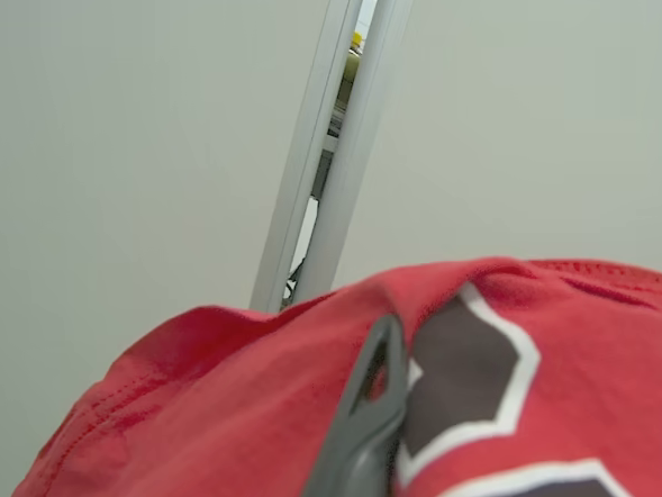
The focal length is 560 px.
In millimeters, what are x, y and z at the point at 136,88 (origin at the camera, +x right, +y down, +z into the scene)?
(-170, -141, 536)

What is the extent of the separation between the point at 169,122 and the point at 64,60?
3.70 inches

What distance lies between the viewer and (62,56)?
521mm

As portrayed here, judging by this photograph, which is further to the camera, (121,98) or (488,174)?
(488,174)

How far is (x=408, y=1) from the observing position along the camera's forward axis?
1.845 ft

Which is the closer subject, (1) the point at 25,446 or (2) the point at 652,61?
(1) the point at 25,446

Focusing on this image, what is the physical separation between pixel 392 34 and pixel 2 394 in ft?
1.666

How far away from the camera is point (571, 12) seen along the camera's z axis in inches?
23.35

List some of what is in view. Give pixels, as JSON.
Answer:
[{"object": "lettered red jersey", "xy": [623, 409]}]

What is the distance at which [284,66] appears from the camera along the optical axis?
0.558m

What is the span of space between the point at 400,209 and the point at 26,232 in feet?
1.151

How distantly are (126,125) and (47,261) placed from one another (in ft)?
0.468

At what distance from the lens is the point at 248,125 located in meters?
0.560

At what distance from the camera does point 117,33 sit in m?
0.527

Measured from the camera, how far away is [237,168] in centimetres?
56.3

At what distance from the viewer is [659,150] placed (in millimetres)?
641

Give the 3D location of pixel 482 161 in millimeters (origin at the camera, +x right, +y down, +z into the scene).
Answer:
(169, -97, 605)
